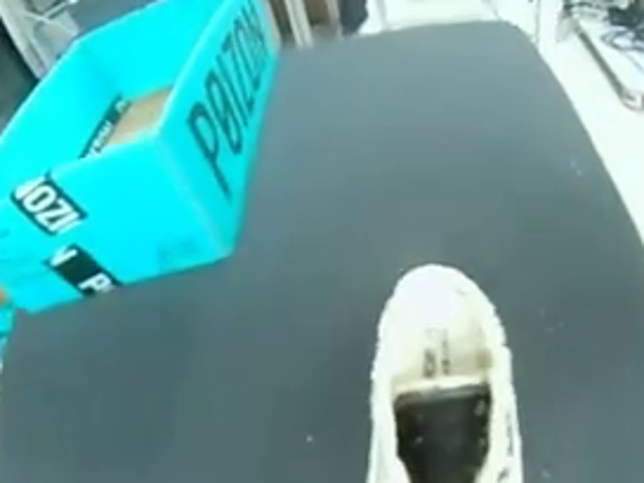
Query: How far does the surface at [598, 187] lie from the point of view of this shot? Reply in plain English.
Result: The surface at [598, 187] sits about 421 mm away.
Query: between the surface at [359, 380] and the surface at [34, 314] which is further from camera
Reply in plain English.
Result: The surface at [34, 314] is further.
Query: Is the surface at [642, 481] set back farther from the camera than the surface at [201, 397]?
Result: no
